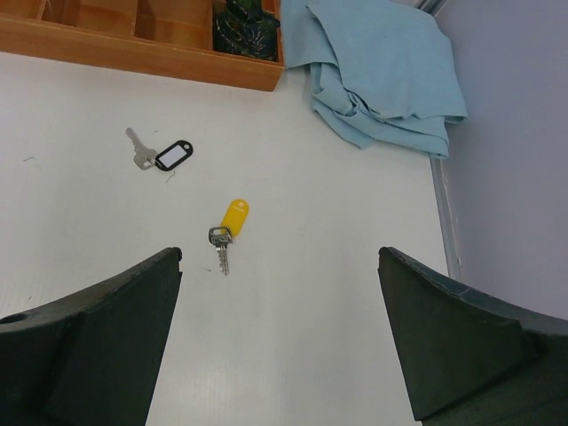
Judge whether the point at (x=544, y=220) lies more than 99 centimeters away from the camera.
No.

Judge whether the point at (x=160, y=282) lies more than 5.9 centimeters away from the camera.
Yes.

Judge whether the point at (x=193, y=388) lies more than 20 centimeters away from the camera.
Yes.

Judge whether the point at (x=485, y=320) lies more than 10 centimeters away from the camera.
No.

